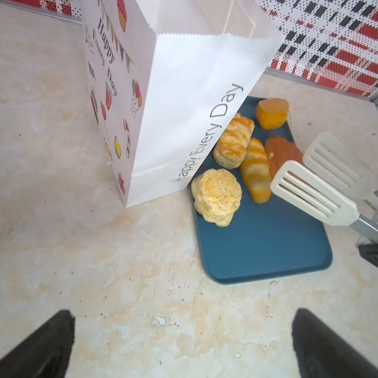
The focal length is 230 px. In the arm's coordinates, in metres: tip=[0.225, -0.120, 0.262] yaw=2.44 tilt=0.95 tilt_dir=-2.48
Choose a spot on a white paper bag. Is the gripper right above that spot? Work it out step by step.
White paper bag: at (180, 100)
Spot straight below the gripper: (130, 318)
Error right in the image ≈ 0.008 m
Error up in the image ≈ 0.156 m
Image right, in the arm's axes = (cos(yaw), sin(yaw)) = (cos(2.44), sin(2.44)) = (-0.764, 0.645)
Image up, in the arm's axes = (-sin(yaw), cos(yaw)) = (-0.645, -0.764)
Move = error right × image right + error up × image up = 0.008 × (-0.764, 0.645) + 0.156 × (-0.645, -0.764) = (-0.107, -0.114) m
Target = tip + move = (0.225, -0.120) + (-0.107, -0.114) = (0.118, -0.234) m
Length of the move = √((-0.107)² + (-0.114)²) = 0.156 m
Lined up (within 0.02 m)? 0.156 ≥ 0.02, so no
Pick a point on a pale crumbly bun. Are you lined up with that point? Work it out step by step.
Pale crumbly bun: at (218, 196)
Spot straight below the gripper: (130, 318)
Error right in the image ≈ 0.118 m
Error up in the image ≈ 0.161 m
Image right, in the arm's axes = (cos(yaw), sin(yaw)) = (cos(2.44), sin(2.44)) = (-0.764, 0.645)
Image up, in the arm's axes = (-sin(yaw), cos(yaw)) = (-0.645, -0.764)
Move = error right × image right + error up × image up = 0.118 × (-0.764, 0.645) + 0.161 × (-0.645, -0.764) = (-0.194, -0.047) m
Target = tip + move = (0.225, -0.120) + (-0.194, -0.047) = (0.031, -0.167) m
Length of the move = √((-0.194)² + (-0.047)²) = 0.200 m
Lined up (within 0.02 m)? 0.200 ≥ 0.02, so no
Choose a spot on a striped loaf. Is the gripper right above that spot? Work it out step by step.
Striped loaf: at (257, 170)
Spot straight below the gripper: (130, 318)
Error right in the image ≈ 0.207 m
Error up in the image ≈ 0.227 m
Image right, in the arm's axes = (cos(yaw), sin(yaw)) = (cos(2.44), sin(2.44)) = (-0.764, 0.645)
Image up, in the arm's axes = (-sin(yaw), cos(yaw)) = (-0.645, -0.764)
Move = error right × image right + error up × image up = 0.207 × (-0.764, 0.645) + 0.227 × (-0.645, -0.764) = (-0.305, -0.040) m
Target = tip + move = (0.225, -0.120) + (-0.305, -0.040) = (-0.080, -0.160) m
Length of the move = √((-0.305)² + (-0.040)²) = 0.308 m
Lined up (within 0.02 m)? 0.308 ≥ 0.02, so no
